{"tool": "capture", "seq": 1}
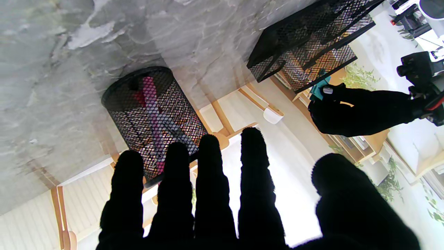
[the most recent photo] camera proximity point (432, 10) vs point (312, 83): point (312, 83)
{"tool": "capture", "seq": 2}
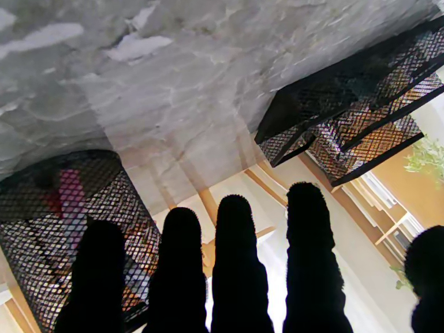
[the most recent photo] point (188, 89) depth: 18.2 cm
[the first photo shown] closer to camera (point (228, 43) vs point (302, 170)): point (228, 43)
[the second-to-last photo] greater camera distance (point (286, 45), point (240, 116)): point (240, 116)
